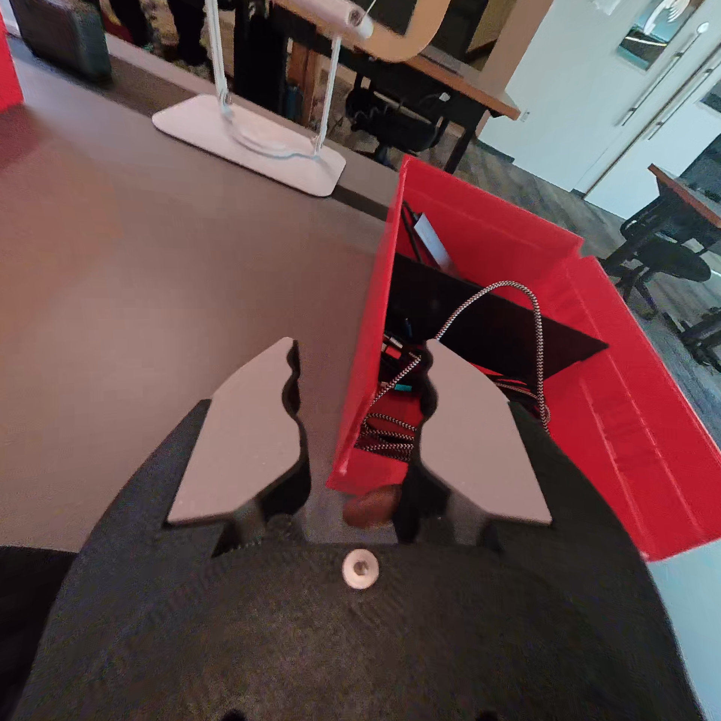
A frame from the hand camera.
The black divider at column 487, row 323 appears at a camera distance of 250 mm.
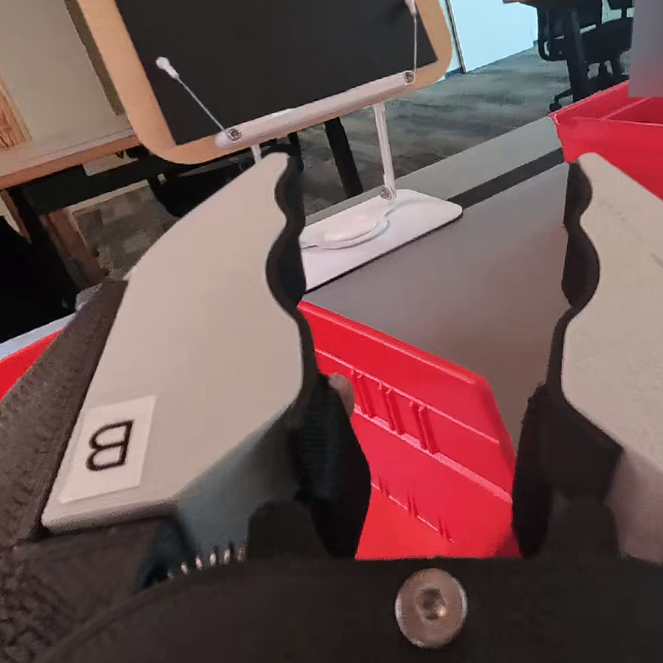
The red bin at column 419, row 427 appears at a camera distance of 286 mm.
